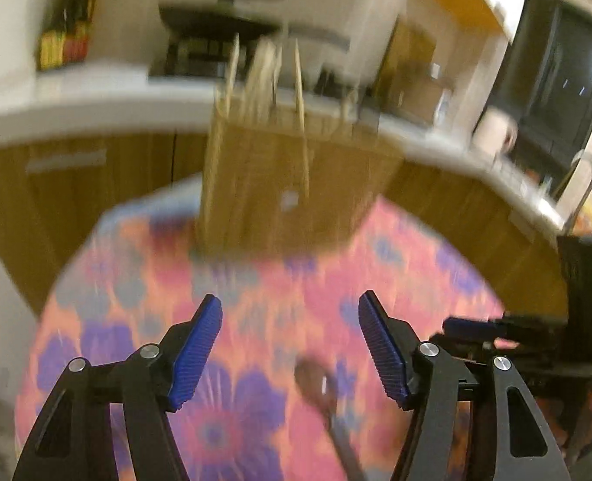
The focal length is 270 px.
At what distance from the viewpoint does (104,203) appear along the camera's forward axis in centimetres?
34.4

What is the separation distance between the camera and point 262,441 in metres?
0.146

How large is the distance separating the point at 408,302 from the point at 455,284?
130mm

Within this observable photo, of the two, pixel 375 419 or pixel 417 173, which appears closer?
pixel 375 419

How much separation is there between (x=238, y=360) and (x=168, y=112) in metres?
0.312

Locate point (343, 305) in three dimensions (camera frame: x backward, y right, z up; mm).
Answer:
(-264, 49, -67)

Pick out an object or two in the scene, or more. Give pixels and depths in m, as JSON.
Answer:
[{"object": "dark spoon", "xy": [323, 394], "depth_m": 0.187}, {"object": "white kitchen counter", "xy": [89, 96], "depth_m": 0.224}, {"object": "wooden utensil holder", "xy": [287, 179], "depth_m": 0.213}, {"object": "floral cloth", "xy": [161, 291], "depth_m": 0.207}, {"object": "wok", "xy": [213, 32], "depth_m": 0.410}]

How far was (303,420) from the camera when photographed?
0.166m

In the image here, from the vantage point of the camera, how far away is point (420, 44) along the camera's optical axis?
3.109 ft

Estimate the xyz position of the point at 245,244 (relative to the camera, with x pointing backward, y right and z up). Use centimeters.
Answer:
(-25.2, -4.8, -0.4)

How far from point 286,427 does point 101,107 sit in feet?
1.308

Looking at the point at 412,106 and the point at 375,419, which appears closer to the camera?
the point at 375,419

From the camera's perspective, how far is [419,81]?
0.810 metres

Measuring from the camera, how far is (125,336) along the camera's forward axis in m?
0.165

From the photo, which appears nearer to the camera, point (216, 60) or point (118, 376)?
point (118, 376)

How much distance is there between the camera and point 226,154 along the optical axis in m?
0.178

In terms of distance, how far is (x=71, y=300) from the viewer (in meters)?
0.161

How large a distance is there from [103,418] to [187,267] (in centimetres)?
19.1
